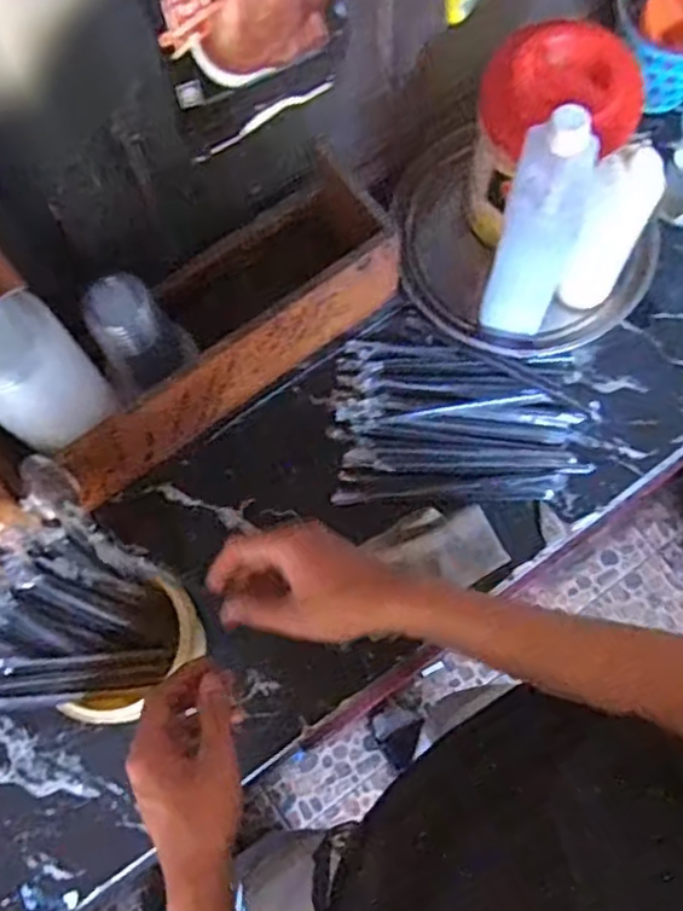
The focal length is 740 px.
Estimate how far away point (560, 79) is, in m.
0.648
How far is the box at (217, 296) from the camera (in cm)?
72.4
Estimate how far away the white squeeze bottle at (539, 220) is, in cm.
68.1
